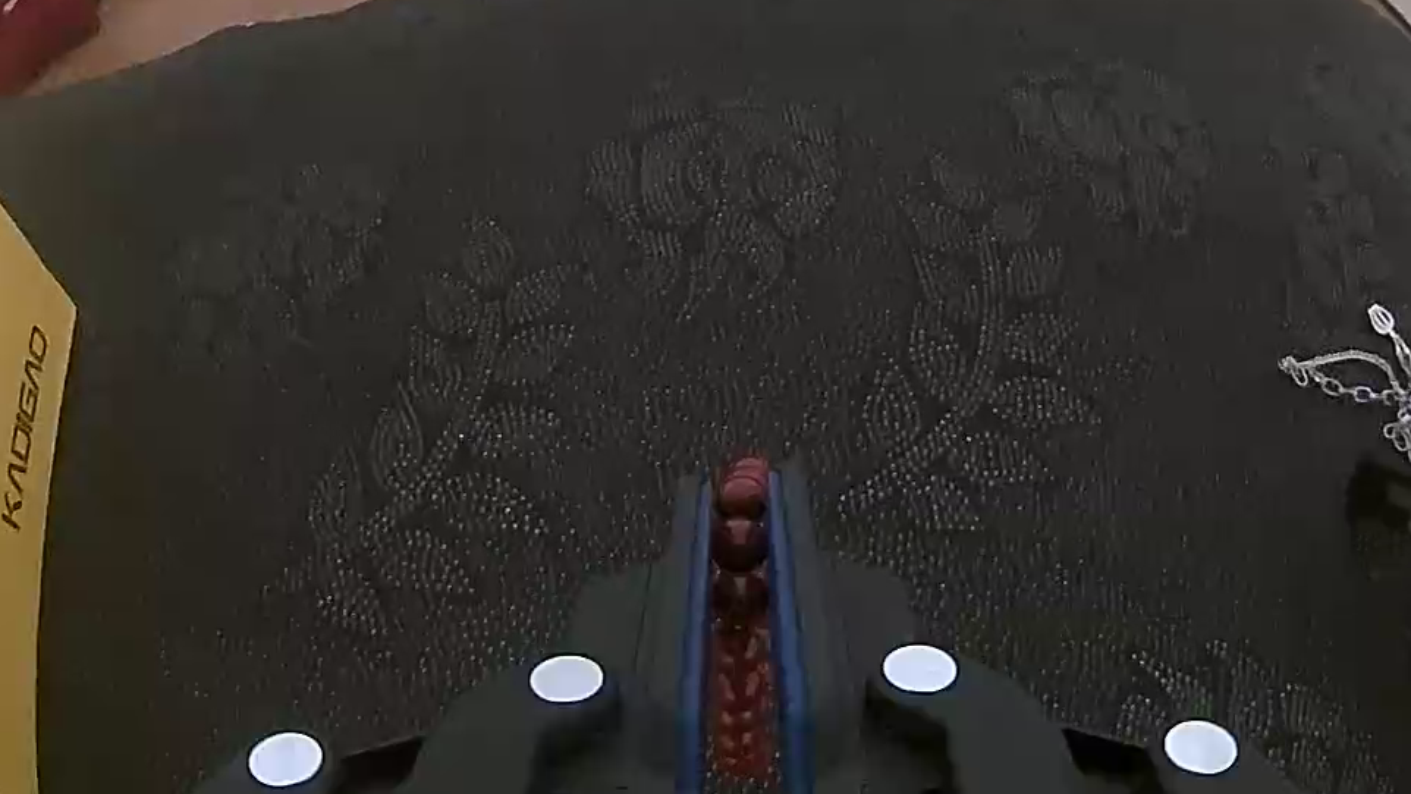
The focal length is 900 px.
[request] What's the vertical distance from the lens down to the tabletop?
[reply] 225mm
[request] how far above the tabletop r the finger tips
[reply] 101mm
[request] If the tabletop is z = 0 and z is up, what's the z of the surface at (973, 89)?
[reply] 0mm
